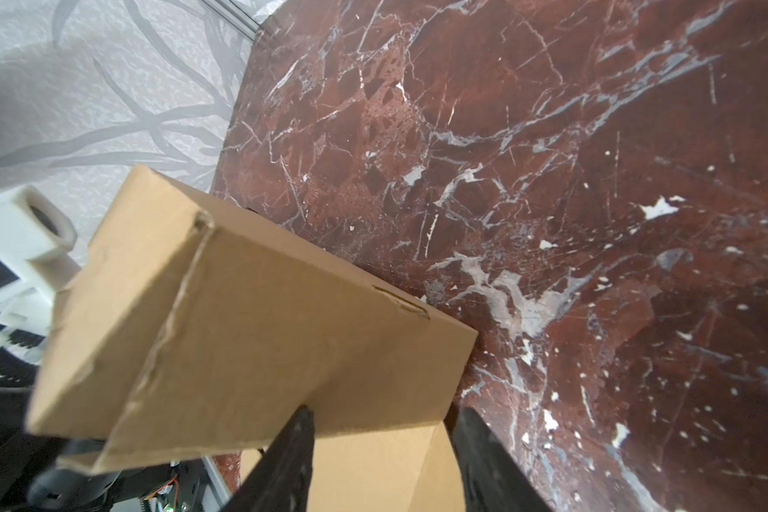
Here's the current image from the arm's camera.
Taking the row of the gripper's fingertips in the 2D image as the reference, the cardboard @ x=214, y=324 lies above it.
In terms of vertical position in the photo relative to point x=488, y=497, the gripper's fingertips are further up.
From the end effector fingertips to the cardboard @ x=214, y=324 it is 5.9 cm.
